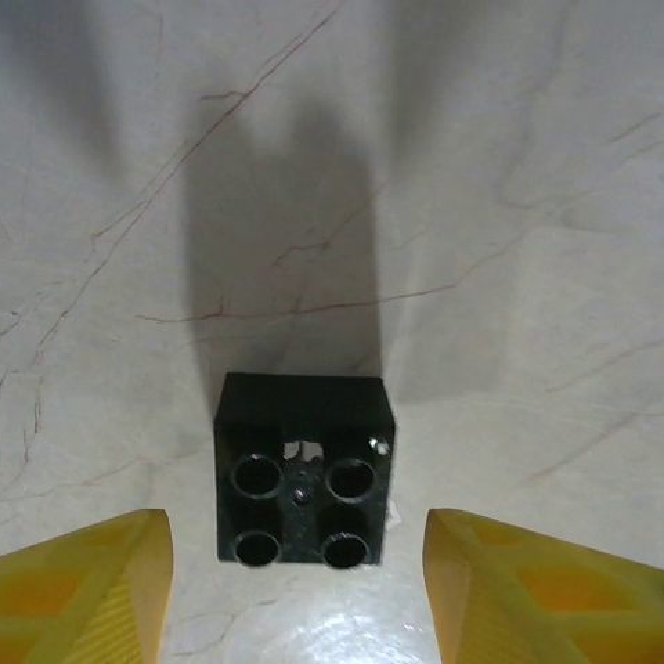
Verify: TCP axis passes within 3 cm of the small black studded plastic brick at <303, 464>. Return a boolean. True
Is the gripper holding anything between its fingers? No, it isn't gripping anything.
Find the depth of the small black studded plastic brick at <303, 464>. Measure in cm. 9.5 cm.
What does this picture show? A black plastic brick with four round hollow studs sits on a pale, marble-patterned surface between two yellow gripper fingers.
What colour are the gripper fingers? Yellow
